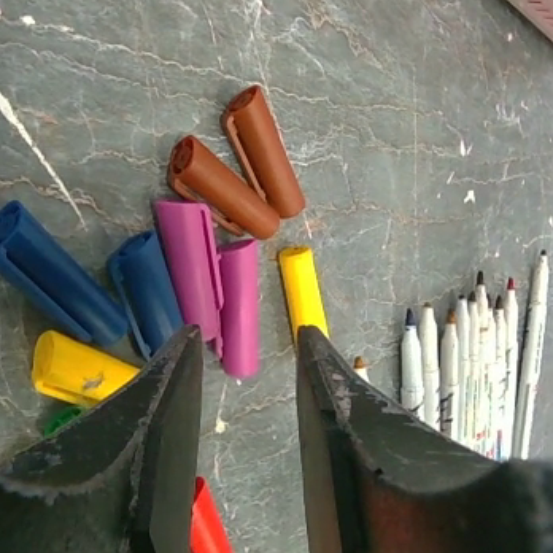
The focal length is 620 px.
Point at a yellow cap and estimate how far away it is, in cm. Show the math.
Pixel: (73, 372)
Edges: (69, 401), (91, 346)
Span in the image = √((91 - 69)² + (401 - 346)²) = 59 px
Real span ≈ 1.5 cm
Depth = focal length × real span / span in the image = 620 × 1.5 / 59 = 15.8 cm
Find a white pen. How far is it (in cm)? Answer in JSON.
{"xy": [539, 288], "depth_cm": 36.1}
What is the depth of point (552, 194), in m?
0.38
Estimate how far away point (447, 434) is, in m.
0.29
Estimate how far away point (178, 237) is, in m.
0.17
